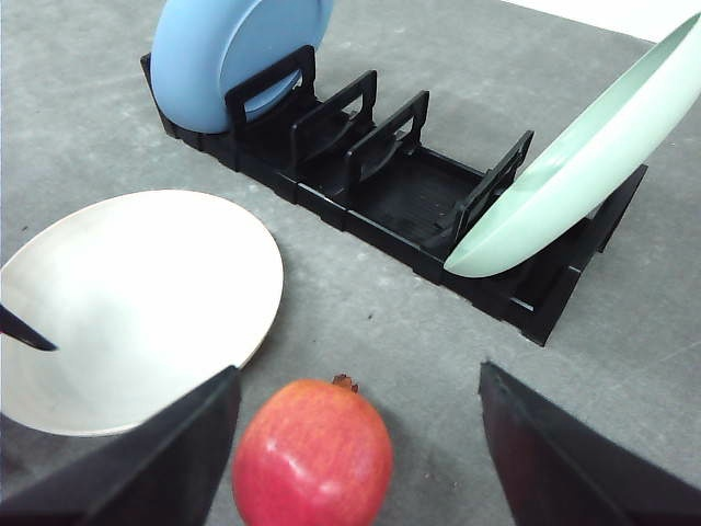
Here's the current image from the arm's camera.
Depth of point [198, 180] from the viewer? Use mm.
Answer: 454 millimetres
Depth of point [460, 287] from the viewer? Use mm.
Answer: 361 millimetres
Depth of point [329, 149] from the viewer? Use mm.
Answer: 444 millimetres
Depth of point [150, 312] from the viewer? Use mm.
Answer: 360 millimetres
Depth of point [16, 90] from the viewer? Use mm.
Answer: 552 millimetres
Depth of point [277, 299] from the viewer? Use mm.
Answer: 338 millimetres
Range to point [655, 124]? Use mm.
Answer: 220 millimetres
How far apart are point [198, 180] and point [16, 90] in real space, point to point? Use mm.
Answer: 280 millimetres
